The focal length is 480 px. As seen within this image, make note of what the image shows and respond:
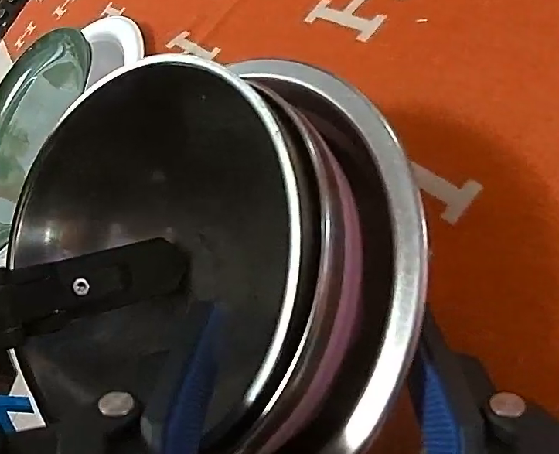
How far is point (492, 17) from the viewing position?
16.2 centimetres

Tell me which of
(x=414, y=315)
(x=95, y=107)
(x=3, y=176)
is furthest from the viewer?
(x=3, y=176)

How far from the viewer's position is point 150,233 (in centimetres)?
16.6

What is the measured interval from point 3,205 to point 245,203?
0.26 metres

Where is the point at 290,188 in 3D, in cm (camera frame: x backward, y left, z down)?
(-10.2, -0.2, -0.8)

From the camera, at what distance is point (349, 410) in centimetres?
9.8

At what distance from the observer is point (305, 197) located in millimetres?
102

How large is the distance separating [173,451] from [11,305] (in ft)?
0.19

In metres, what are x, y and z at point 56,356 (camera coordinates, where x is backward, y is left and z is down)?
(-0.151, 0.079, 0.047)

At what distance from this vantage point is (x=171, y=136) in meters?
0.15

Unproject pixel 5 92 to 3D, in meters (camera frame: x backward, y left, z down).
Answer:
(-0.347, 0.238, -0.110)

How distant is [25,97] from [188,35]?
0.16m

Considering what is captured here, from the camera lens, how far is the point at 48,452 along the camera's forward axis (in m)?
0.07

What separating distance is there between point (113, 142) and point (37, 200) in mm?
40

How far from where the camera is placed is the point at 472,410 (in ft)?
0.25

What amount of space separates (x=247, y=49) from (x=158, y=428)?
0.691 feet

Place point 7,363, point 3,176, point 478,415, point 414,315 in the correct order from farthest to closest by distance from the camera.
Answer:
point 7,363 > point 3,176 > point 414,315 > point 478,415

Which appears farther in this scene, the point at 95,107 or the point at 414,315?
the point at 95,107

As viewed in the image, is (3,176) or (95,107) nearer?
(95,107)

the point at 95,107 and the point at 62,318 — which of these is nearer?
the point at 62,318

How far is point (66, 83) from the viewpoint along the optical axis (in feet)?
0.98

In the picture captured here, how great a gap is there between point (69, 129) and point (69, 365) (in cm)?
8.3

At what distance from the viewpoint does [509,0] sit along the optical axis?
0.524 ft
